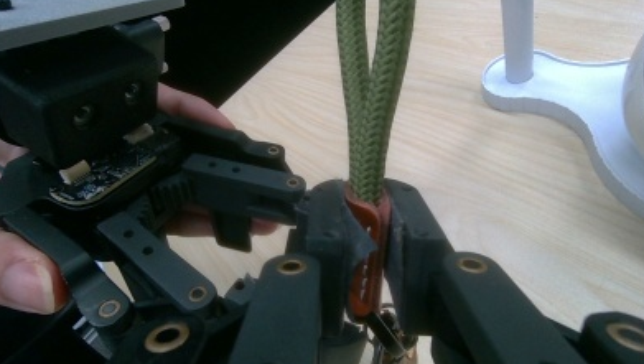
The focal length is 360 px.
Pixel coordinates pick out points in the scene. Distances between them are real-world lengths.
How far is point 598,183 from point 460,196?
8.6cm

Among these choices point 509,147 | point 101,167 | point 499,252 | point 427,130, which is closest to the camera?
point 101,167

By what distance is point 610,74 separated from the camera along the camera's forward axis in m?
0.253

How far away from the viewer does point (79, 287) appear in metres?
0.110

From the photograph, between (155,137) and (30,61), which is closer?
(30,61)

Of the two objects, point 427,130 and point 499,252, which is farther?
point 427,130

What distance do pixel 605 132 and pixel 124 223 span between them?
0.918ft

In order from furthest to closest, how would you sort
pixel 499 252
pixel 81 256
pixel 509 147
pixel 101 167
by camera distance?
1. pixel 509 147
2. pixel 499 252
3. pixel 101 167
4. pixel 81 256

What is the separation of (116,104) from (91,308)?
0.075 metres

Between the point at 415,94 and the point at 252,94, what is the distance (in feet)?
0.729

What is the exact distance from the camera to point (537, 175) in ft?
0.816

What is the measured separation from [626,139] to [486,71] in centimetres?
11.9

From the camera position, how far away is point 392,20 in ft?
0.248

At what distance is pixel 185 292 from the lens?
4.06 inches

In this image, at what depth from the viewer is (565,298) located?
0.200m

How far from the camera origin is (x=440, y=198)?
0.271m

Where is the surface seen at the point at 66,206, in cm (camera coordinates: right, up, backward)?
(-8.8, -0.9, -12.5)

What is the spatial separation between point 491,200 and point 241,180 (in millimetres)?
188

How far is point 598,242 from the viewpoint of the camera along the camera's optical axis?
0.209 metres

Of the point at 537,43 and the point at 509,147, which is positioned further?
the point at 537,43

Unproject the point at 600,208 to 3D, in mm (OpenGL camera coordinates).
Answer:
(174, -17, -219)

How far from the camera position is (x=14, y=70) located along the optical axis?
0.115 meters

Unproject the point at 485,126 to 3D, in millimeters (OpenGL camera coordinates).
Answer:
(134, 46, -291)
